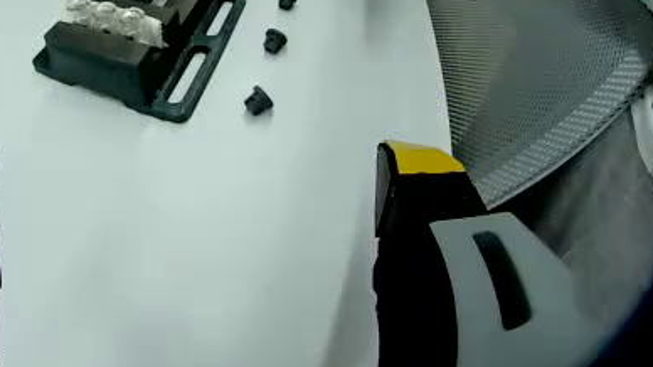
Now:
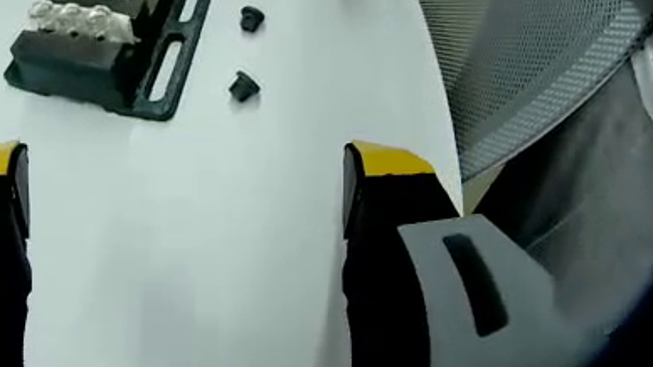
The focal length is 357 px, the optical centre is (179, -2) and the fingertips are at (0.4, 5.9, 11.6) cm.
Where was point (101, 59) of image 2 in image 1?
[129, 57]
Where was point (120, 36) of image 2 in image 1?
[149, 39]
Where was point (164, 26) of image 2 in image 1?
[191, 37]
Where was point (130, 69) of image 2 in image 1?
[154, 72]
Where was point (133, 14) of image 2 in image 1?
[165, 20]
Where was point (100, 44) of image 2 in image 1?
[129, 43]
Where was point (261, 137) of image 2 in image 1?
[274, 149]
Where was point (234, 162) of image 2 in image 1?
[241, 169]
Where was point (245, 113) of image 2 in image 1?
[257, 126]
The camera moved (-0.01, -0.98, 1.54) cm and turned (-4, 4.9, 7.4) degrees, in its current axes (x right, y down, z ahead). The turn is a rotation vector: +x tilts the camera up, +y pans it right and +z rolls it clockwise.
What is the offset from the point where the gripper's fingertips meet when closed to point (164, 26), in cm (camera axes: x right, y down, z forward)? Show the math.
Match in image 1: (191, 37)
Lens distortion: too large to triangulate
Depth ≈ 27.0 cm
Right of the camera = (x − centre x) × depth ÷ focal length = (164 − 179) × 27.0 ÷ 357 = -1.1 cm
Down from the camera = (y − centre y) × depth ÷ focal length = (26 − (-2)) × 27.0 ÷ 357 = 2.1 cm
From the fingertips = (right, down, depth) − fingertips = (-1.1, 2.1, 27.0) − (0.4, 5.9, 11.6) = (-1.5, -3.8, 15.4) cm
Between the fingers? no
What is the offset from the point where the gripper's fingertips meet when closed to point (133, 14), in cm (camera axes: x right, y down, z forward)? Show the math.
Match in image 1: (165, 20)
Lens distortion: small
Corrected for the turn = (165, 20) rotated by (4, -4.9, -7.4) degrees = (136, -1)
Disparity in y = -1 − 14 = -15 px
Pixels from centre = -1 − (-2) = 1 px
Depth = (focal length × move down − pixels from centre × move ahead) ÷ disparity = (357 × (-0.98) − 1 × 1.54) ÷ (-15) = (-349.86 − 1.54) ÷ (-15) = -351.4 ÷ (-15) = 23.4 cm
Right of the camera = (x − centre x) × depth ÷ focal length = (133 − 179) × 23.4 ÷ 357 = -3.0 cm
Down from the camera = (y − centre y) × depth ÷ focal length = (14 − (-2)) × 23.4 ÷ 357 = 1.0 cm
From the fingertips = (right, down, depth) − fingertips = (-3.0, 1.0, 23.4) − (0.4, 5.9, 11.6) = (-3.4, -4.9, 11.8) cm
Between the fingers? no
